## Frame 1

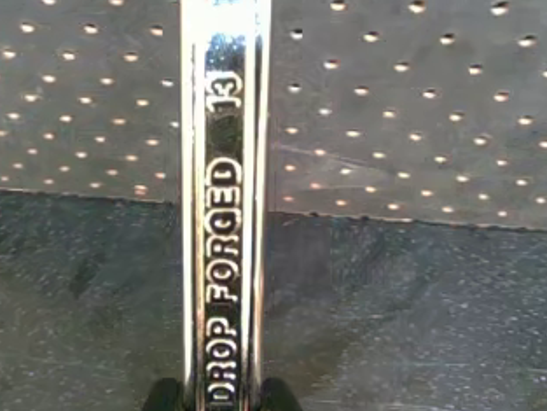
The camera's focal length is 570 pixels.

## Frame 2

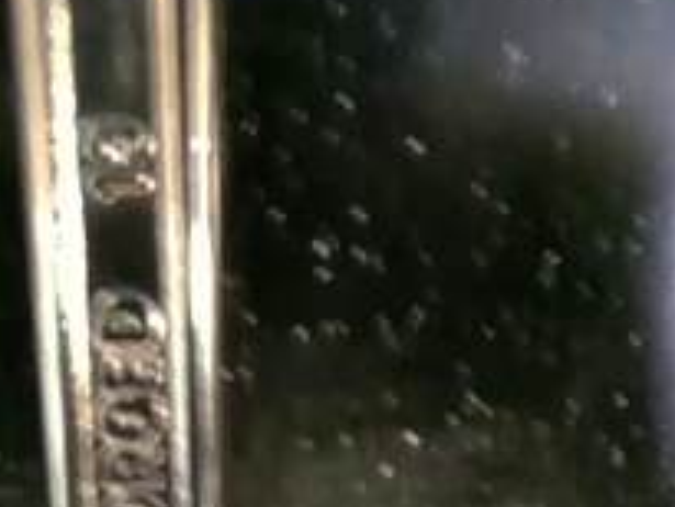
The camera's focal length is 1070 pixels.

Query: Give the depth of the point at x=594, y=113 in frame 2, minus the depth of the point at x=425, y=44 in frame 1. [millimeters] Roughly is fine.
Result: -134
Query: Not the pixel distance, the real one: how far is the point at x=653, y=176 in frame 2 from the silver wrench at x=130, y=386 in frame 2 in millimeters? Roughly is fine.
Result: 39
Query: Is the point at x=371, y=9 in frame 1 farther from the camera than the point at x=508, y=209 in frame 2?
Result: yep
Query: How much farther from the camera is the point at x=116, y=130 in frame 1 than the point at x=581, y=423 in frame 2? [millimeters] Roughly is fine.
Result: 179
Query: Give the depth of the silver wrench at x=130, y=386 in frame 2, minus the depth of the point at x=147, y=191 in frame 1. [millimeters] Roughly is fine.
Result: -222
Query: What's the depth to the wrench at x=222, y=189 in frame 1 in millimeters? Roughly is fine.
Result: 78
